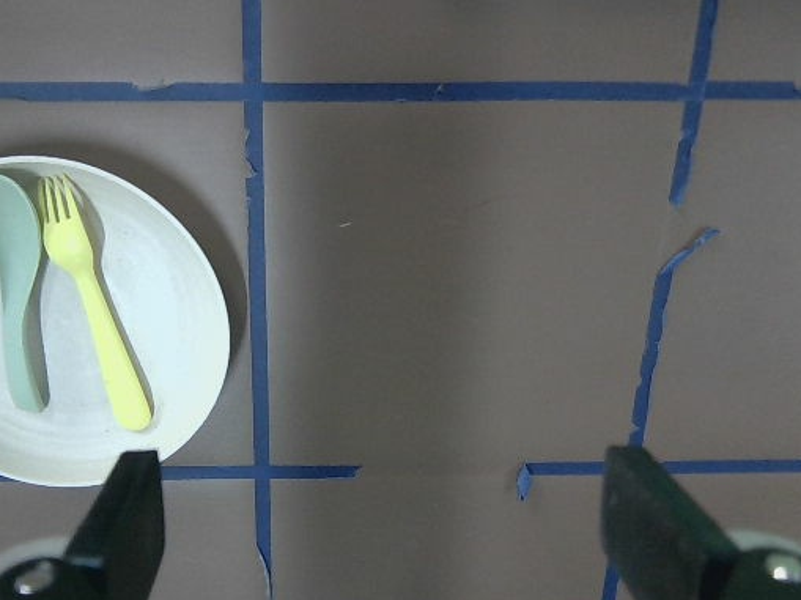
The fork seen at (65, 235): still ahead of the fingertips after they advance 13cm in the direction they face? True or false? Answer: True.
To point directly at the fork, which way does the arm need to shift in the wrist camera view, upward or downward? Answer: Up.
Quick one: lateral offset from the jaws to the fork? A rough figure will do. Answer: Left by 16cm.
